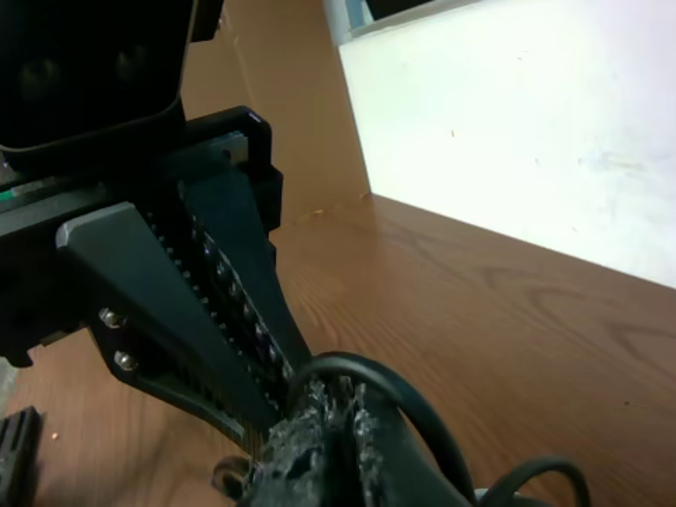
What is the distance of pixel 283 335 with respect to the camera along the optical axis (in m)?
0.12

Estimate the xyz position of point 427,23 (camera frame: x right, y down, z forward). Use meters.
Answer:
(0.145, -0.375, 0.742)

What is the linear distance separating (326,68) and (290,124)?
0.486ft

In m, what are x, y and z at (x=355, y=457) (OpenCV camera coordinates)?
(0.003, 0.030, 0.067)

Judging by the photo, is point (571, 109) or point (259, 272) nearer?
point (259, 272)

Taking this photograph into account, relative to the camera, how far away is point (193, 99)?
0.92m

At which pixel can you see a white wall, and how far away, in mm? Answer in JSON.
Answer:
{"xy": [585, 127], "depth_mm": 557}

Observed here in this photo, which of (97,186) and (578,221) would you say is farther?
(578,221)

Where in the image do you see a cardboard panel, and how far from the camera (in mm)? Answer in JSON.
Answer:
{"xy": [288, 99], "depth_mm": 995}

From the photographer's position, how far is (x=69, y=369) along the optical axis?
707 mm

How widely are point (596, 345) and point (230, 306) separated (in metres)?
0.47

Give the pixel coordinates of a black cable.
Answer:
(403, 383)

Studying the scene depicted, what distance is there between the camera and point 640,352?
45.7 centimetres

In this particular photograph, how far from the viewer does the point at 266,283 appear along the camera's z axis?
12.1 cm

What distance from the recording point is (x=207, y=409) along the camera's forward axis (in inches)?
5.01

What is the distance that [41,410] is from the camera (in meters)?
0.62

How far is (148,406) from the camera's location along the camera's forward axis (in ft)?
1.88

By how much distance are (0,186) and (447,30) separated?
72.4 centimetres

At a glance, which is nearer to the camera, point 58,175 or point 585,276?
point 58,175

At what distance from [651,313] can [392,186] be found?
0.62 metres
